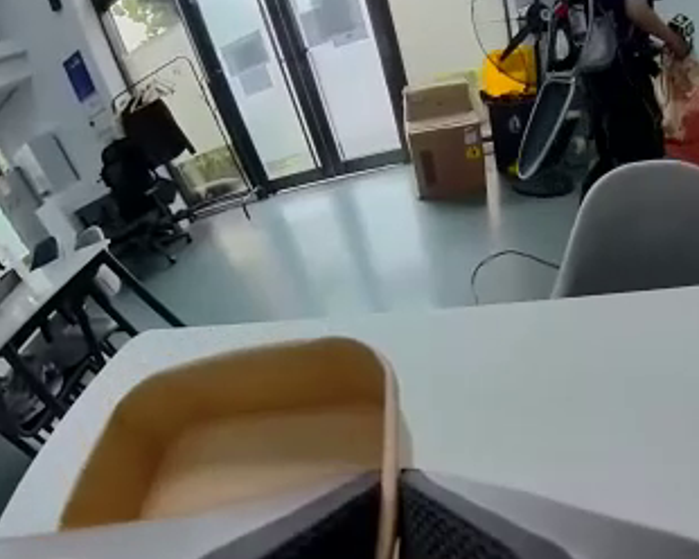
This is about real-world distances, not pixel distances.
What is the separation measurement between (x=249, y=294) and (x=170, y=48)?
2.66 metres

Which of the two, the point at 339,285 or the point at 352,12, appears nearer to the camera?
the point at 339,285

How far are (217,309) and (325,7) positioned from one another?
2529mm

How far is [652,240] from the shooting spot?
1.228 ft

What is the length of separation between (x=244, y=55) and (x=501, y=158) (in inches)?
95.50

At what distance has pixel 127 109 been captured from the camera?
9.028 ft

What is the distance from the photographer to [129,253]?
3510mm

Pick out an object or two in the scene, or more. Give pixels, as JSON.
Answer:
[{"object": "container", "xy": [226, 449]}]

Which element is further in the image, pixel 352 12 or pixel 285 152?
pixel 285 152

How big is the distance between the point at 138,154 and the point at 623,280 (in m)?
3.66

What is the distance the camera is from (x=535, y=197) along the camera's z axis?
201.6 cm

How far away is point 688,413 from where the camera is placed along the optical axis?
0.16 m

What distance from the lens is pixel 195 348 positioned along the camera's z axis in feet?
1.33

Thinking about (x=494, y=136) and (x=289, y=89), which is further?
(x=289, y=89)

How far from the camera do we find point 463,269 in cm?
163.8

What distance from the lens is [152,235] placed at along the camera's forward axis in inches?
121.90

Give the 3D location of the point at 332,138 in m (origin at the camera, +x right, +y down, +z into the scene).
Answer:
(-0.175, -1.328, 3.118)

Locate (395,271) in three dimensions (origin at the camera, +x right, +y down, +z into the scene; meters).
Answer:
(0.245, -0.043, 1.803)
